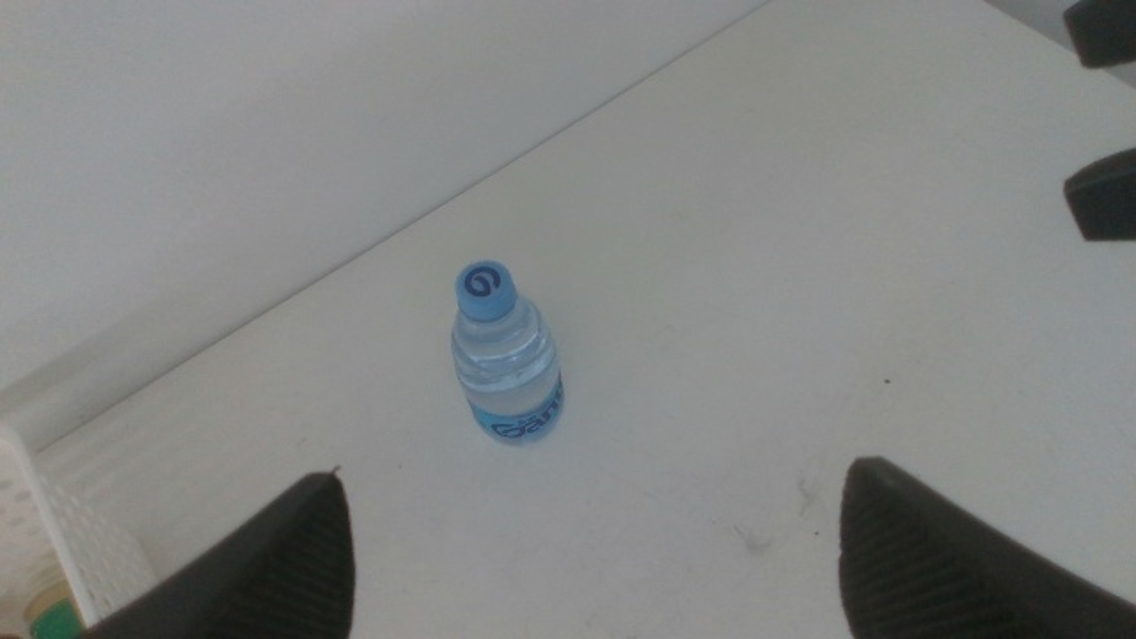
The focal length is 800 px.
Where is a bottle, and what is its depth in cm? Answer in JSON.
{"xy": [506, 362], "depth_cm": 47.0}
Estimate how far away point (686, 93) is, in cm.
73.0
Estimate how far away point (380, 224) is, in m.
0.658
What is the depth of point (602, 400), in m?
0.581
